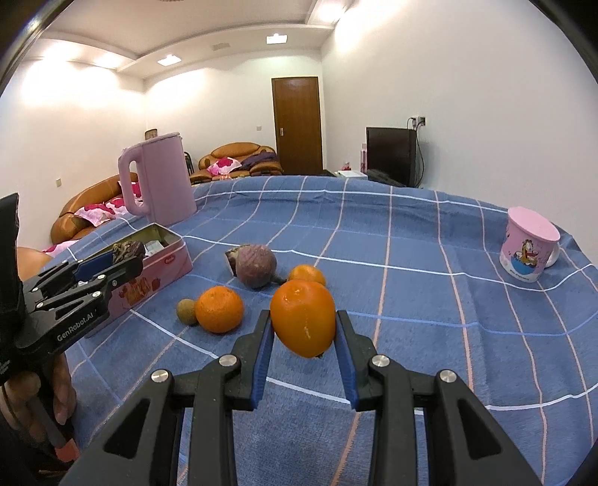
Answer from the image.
Operator: I wonder if the spot at (x=234, y=156) is further away from the camera than the spot at (x=304, y=171).
Robot: No.
Operator: Depth to the spot at (x=298, y=333), please.
Robot: 0.10 m.
Operator: Of the spot at (x=133, y=132) and the spot at (x=390, y=108), which lies nearer to the camera?
Robot: The spot at (x=390, y=108).
Operator: What distance is the spot at (x=156, y=203) from the camera at?
Robot: 0.45 m.
